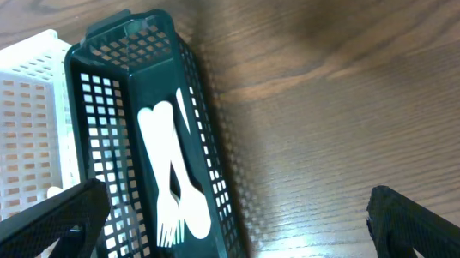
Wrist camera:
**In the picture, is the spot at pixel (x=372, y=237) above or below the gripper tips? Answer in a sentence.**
The spot at pixel (x=372, y=237) appears below the gripper tips in the picture.

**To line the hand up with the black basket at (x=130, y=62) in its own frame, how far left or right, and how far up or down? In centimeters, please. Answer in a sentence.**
In gripper coordinates, pointing the fingers straight at the black basket at (x=130, y=62) calls for a shift of 12.6 cm left and 2.2 cm down.

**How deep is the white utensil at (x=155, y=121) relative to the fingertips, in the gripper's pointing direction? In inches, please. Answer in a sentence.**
Along the gripper's pointing direction, the white utensil at (x=155, y=121) lies ahead of the fingertips by 8.5 in.

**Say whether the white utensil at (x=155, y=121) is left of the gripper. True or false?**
True

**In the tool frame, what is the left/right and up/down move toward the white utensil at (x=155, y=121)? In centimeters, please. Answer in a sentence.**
In the tool frame, pointing the fingers straight at the white utensil at (x=155, y=121) calls for a shift of 9.5 cm left and 8.4 cm down.

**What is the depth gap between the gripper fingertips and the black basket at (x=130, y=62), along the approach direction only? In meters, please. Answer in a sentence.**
Only counting the approach direction, the black basket at (x=130, y=62) is forward of the fingertip plane by 0.247 m.

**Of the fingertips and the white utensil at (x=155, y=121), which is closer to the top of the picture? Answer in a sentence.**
The white utensil at (x=155, y=121) is nearer the top of the picture than the fingertips.

